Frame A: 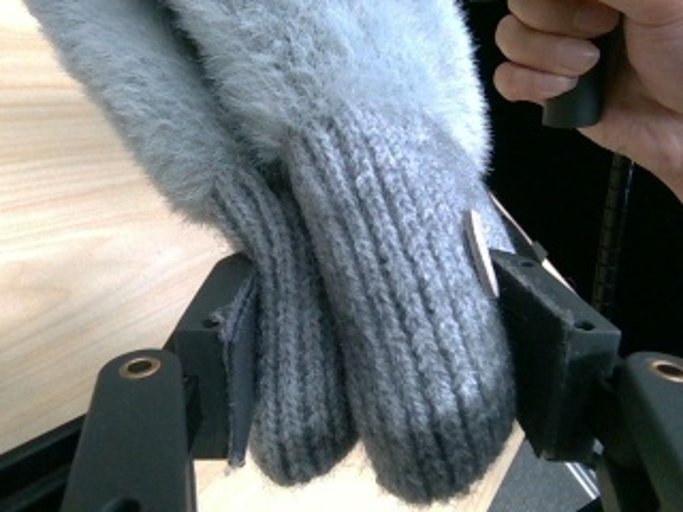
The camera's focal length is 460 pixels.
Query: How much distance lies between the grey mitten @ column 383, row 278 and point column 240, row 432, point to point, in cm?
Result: 3.5 cm
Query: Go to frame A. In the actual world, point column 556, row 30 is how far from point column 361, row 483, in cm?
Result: 23.7 cm
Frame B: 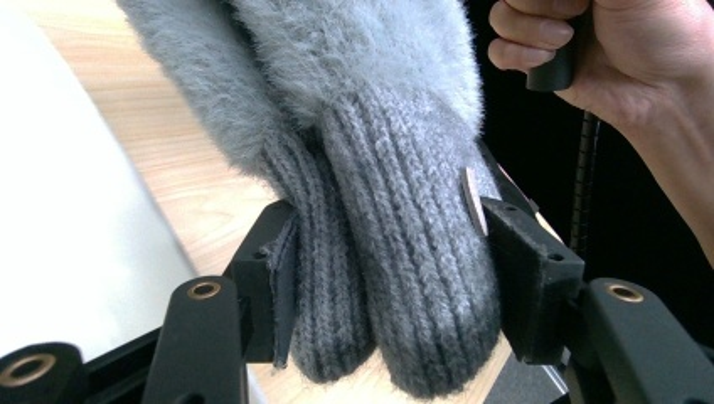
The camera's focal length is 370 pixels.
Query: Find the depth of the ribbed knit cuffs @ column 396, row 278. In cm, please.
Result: 7.6 cm
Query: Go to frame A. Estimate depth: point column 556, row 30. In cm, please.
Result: 18.3 cm
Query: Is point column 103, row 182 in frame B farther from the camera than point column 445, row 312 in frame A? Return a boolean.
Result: true
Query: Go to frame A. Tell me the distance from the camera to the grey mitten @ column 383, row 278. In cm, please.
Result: 7.8 cm
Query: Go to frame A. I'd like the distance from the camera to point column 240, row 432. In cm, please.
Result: 7.7 cm
